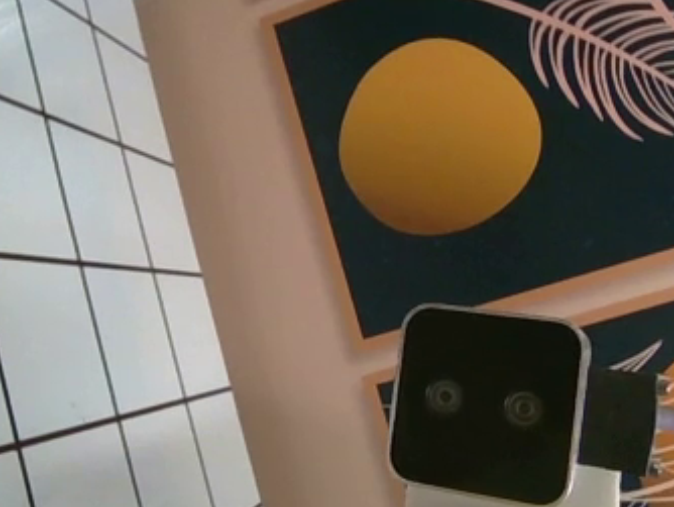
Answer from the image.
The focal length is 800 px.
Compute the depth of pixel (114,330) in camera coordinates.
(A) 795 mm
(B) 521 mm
B
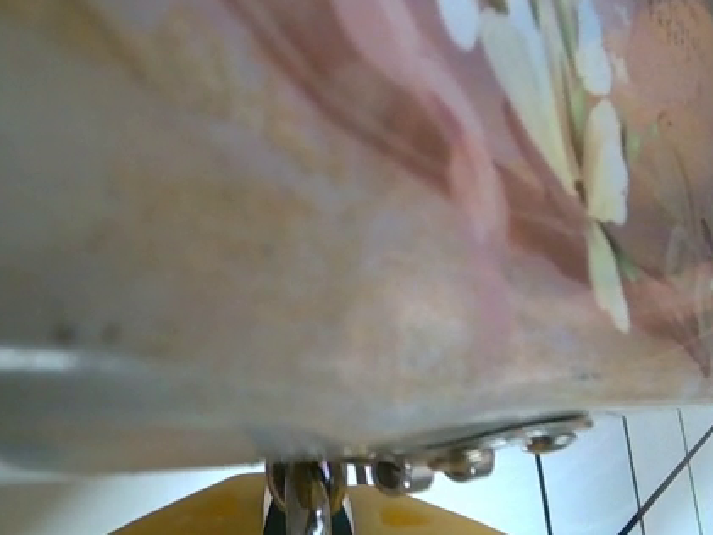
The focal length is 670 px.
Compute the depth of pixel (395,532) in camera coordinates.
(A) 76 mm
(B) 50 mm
A
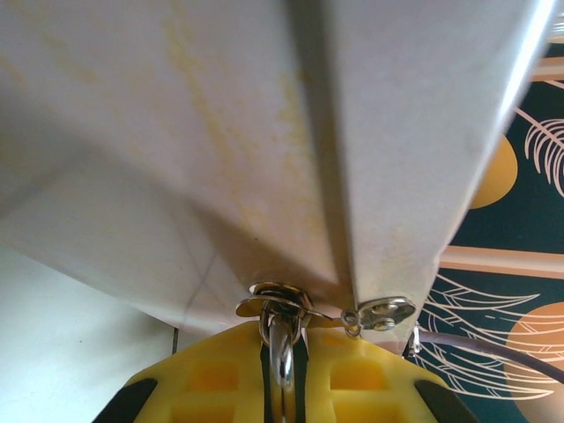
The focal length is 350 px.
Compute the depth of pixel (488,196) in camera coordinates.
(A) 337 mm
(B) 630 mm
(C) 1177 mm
B
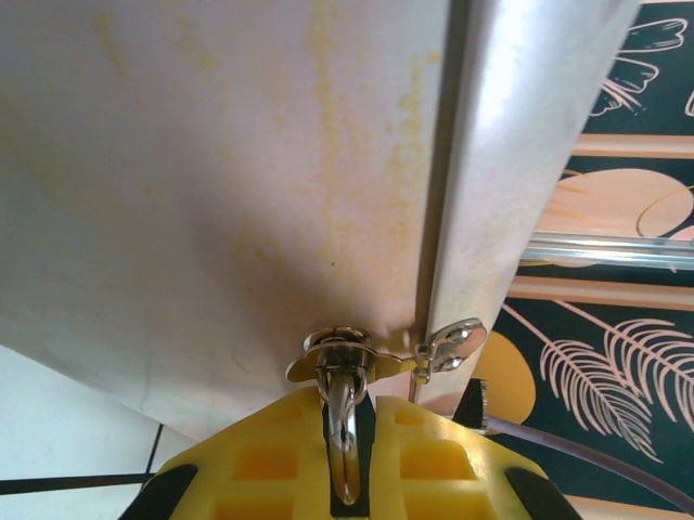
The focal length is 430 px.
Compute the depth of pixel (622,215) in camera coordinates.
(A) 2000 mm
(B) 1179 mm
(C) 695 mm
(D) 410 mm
C
